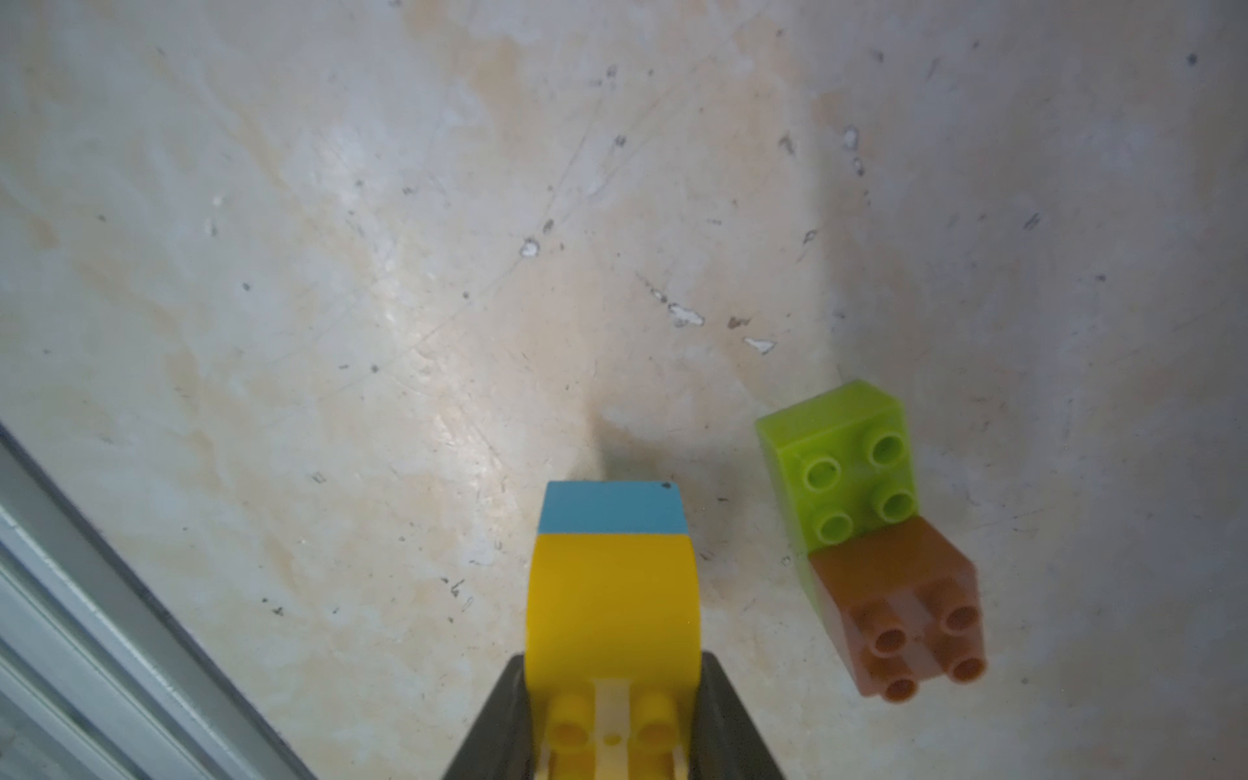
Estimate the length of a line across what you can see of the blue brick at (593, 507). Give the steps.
Actual size ≈ 3.2 cm
Endpoints: (542, 507), (682, 508)
Apparent size = √((682 − 542)² + (508 − 507)²) = 140 px
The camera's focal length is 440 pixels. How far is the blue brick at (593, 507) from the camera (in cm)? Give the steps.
Depth = focal length × actual size ÷ apparent size = 440 × 3.2 ÷ 140 = 10.1 cm
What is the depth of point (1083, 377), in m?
0.12
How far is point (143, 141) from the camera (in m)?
0.10
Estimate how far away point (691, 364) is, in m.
0.12
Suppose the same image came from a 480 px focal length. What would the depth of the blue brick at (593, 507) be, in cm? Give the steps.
Depth = focal length × actual size ÷ apparent size = 480 × 3.2 ÷ 140 = 11.0 cm
